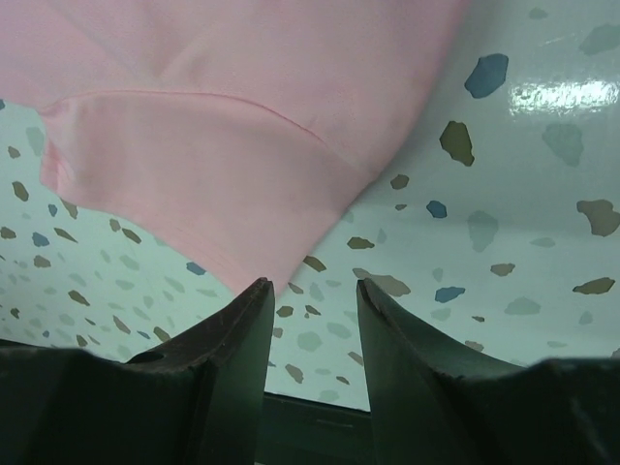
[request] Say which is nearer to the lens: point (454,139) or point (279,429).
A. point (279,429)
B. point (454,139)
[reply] B.
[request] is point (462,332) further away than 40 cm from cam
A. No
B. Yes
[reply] A.
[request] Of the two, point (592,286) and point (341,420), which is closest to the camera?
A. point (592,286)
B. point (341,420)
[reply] A.
